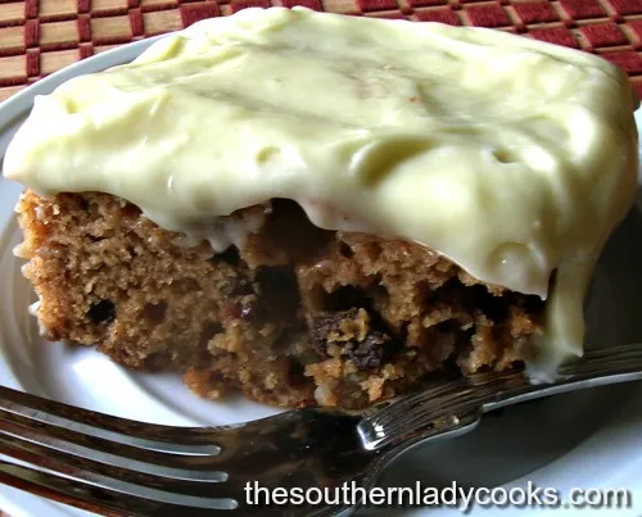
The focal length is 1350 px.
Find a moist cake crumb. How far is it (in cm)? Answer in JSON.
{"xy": [263, 302], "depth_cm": 20.7}
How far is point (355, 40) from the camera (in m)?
0.22
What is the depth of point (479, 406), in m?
0.19
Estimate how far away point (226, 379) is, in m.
0.21
